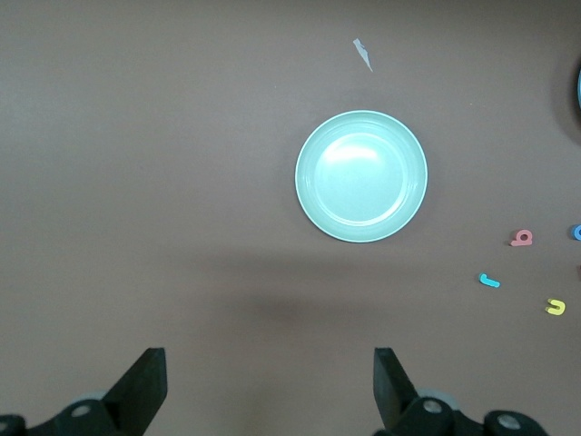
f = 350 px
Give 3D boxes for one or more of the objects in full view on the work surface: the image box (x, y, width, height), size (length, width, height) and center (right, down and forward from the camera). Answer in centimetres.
- turquoise plate: [295, 110, 133, 133]; [19.3, 19.3, 2.1]; [10.7, -6.2, 54.2] cm

